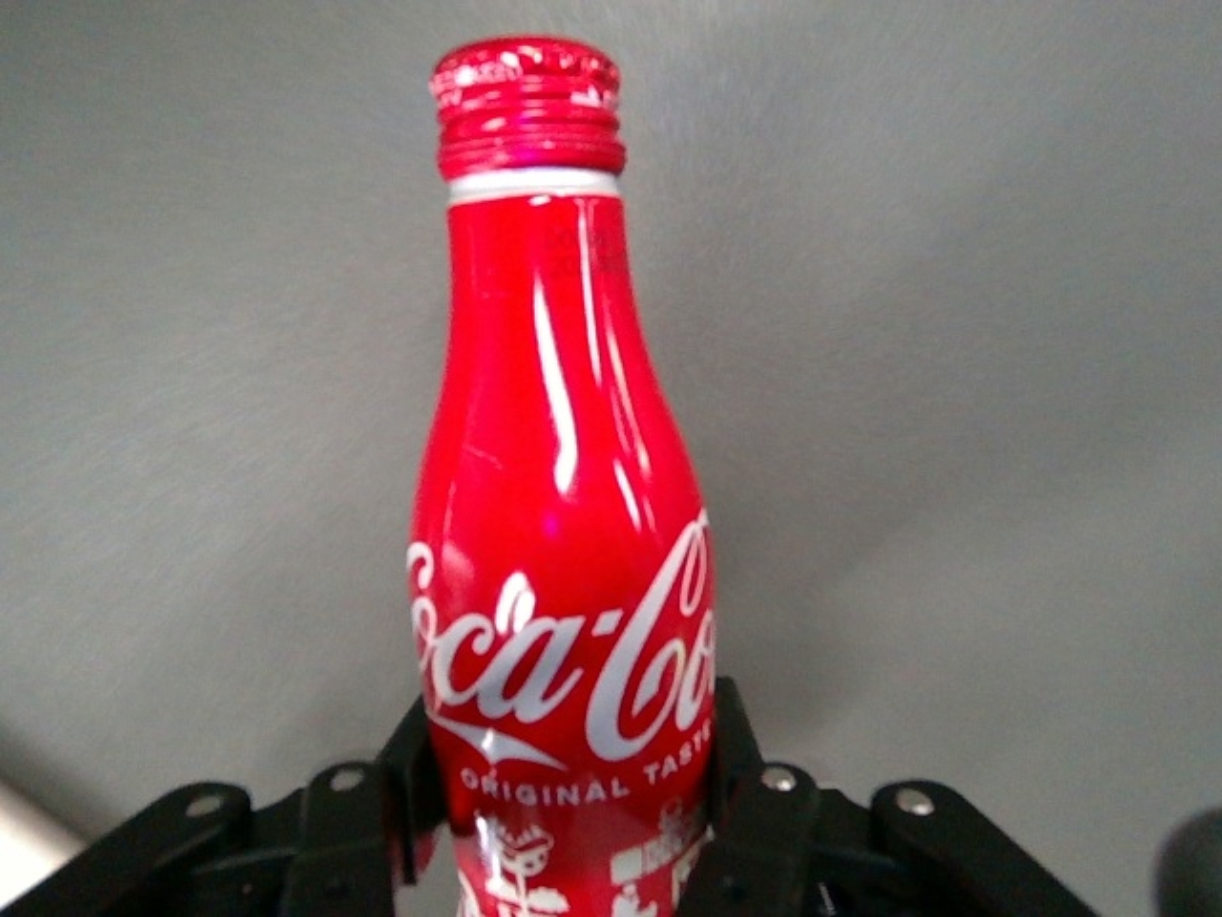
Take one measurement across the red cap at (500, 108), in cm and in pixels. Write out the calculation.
True span ≈ 2.7 cm
Edges: (436, 111), (620, 104)
Apparent span = √((620 - 436)² + (111 - 104)²) = 184 px
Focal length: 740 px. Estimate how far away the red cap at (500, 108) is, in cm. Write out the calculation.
Distance from the camera = focal length × true span / apparent span = 740 × 2.7 / 184 = 10.9 cm
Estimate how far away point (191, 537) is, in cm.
20.2
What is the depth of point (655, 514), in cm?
10.9
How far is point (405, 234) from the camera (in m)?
0.190
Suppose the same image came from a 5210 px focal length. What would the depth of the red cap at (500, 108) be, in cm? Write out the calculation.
Distance from the camera = focal length × true span / apparent span = 5210 × 2.7 / 184 = 76.5 cm
